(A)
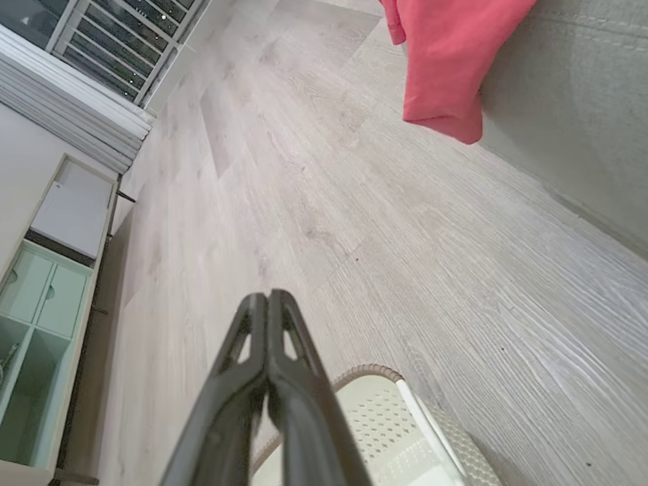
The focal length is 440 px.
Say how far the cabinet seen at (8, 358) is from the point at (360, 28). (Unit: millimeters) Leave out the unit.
1623
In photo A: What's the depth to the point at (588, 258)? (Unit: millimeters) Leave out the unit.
554
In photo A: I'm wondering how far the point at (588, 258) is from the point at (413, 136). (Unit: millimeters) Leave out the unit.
437
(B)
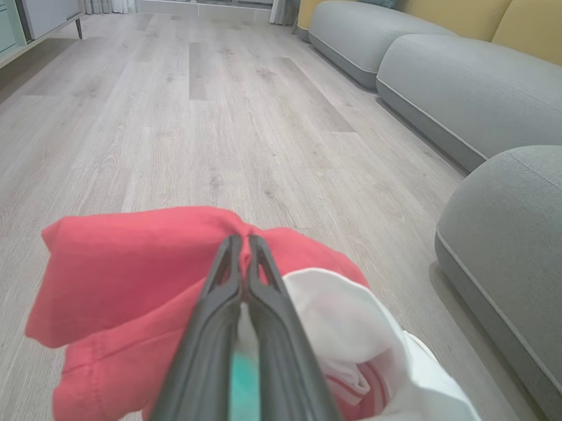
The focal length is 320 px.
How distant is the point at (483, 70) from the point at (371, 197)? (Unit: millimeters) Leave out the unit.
667
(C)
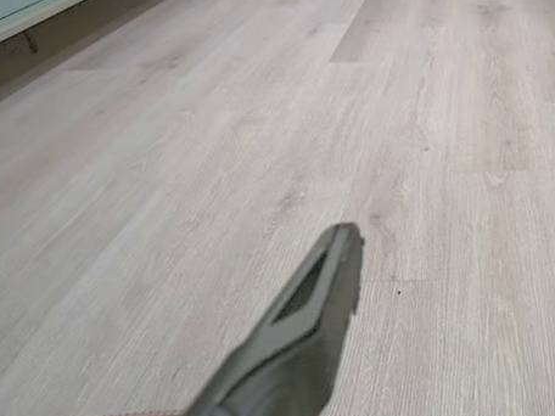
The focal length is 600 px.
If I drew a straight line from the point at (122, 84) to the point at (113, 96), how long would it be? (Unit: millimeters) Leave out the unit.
87
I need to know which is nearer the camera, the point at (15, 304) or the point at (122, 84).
point at (15, 304)
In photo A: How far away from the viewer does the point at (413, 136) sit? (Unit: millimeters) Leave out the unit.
901
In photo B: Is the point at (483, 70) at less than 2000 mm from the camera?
yes
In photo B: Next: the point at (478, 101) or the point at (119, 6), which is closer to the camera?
point at (478, 101)
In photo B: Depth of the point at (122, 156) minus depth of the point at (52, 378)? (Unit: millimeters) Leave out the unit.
540
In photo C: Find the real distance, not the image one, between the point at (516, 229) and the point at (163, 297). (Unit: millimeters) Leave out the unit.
537
